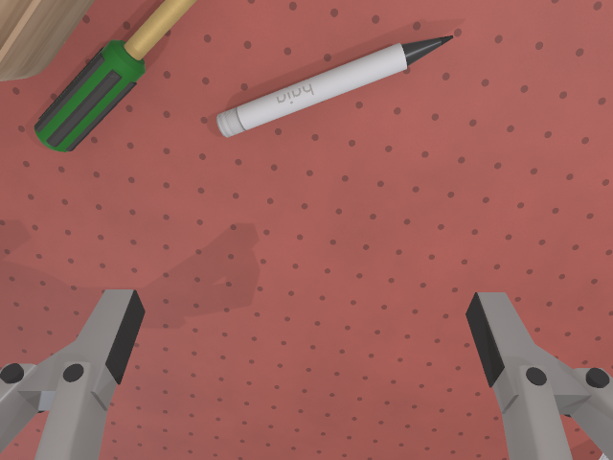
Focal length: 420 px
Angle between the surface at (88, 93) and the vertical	82 degrees
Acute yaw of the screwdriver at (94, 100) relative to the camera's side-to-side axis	40 degrees
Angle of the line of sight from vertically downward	24 degrees
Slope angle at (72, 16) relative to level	90 degrees
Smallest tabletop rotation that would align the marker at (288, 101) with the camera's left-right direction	21 degrees
